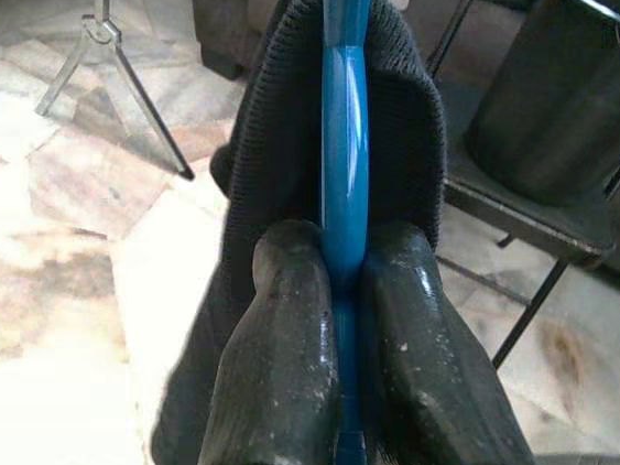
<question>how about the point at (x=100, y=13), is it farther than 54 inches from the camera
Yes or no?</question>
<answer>no</answer>
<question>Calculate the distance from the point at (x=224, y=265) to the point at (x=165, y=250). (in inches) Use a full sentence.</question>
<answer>Measured in 3D, the distance from the point at (x=224, y=265) to the point at (x=165, y=250) is 33.1 inches.</answer>
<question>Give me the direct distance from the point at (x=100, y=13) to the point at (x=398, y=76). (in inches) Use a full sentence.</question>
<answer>As the crow flies, the point at (x=100, y=13) to the point at (x=398, y=76) is 36.8 inches.</answer>
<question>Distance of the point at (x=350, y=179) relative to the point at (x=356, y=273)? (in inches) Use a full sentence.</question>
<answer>The distance from the point at (x=356, y=273) to the point at (x=350, y=179) is 0.7 inches.</answer>
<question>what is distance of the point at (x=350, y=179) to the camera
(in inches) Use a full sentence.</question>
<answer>The range from the camera to the point at (x=350, y=179) is 3.2 inches.</answer>
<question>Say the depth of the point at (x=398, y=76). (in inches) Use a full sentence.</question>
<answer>The depth of the point at (x=398, y=76) is 3.8 inches.</answer>
